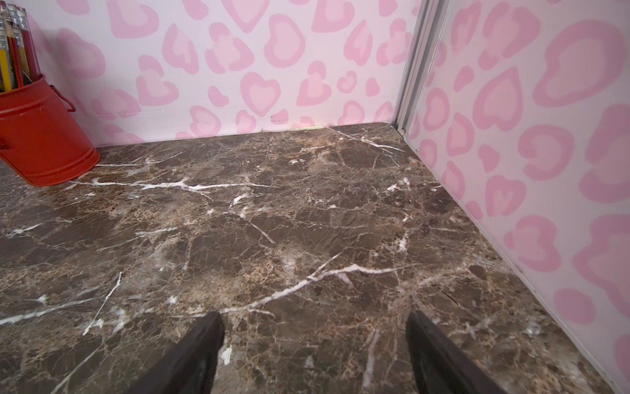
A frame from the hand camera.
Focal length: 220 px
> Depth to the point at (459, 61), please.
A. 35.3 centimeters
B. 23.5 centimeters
A
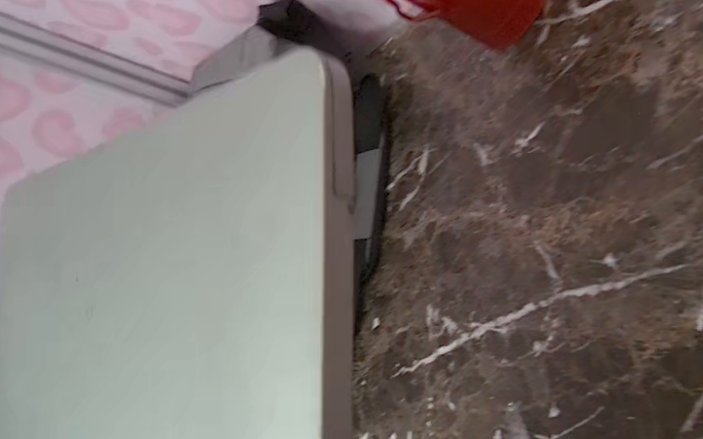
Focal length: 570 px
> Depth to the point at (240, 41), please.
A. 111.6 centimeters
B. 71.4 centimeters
B
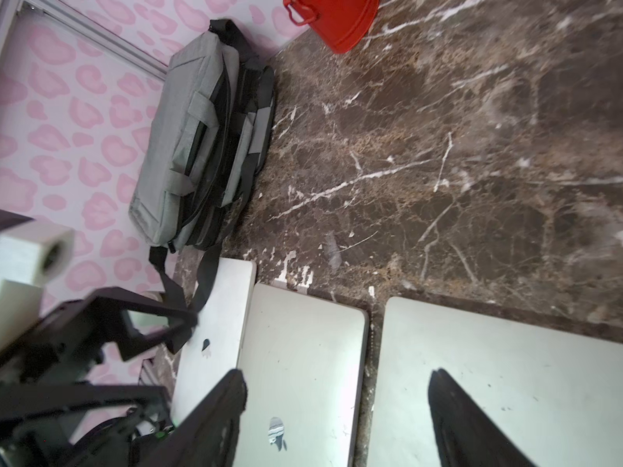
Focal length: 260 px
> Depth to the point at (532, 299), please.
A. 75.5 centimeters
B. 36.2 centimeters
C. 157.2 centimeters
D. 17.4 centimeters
D
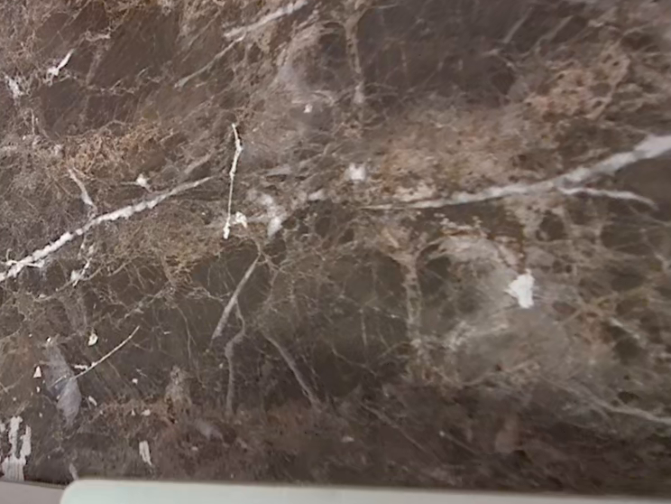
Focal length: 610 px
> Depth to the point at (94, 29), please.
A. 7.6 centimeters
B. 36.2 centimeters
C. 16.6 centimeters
B
